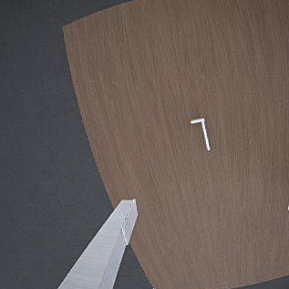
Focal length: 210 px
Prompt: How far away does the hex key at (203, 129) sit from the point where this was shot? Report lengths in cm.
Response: Roughly 34.2 cm from the viewpoint.

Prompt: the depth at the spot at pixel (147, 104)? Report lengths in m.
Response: Roughly 0.354 m from the viewpoint.

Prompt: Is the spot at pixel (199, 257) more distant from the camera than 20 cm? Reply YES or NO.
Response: YES

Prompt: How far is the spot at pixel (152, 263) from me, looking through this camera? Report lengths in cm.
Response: I'd estimate 48.1 cm.

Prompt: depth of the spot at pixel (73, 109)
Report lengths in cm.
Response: I'd say 105.5 cm.

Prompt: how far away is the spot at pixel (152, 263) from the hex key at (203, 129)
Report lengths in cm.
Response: About 37.1 cm.

